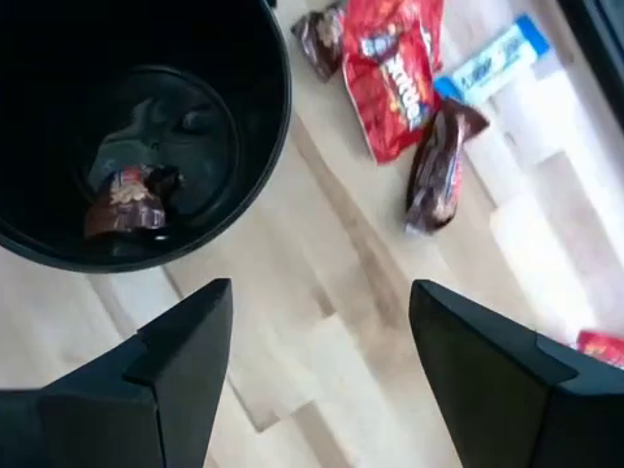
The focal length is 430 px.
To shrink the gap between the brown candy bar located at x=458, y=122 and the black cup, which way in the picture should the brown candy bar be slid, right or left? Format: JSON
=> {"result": "left"}
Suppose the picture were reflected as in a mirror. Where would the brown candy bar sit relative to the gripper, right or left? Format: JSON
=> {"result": "left"}
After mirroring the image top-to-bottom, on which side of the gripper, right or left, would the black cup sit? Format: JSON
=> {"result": "left"}
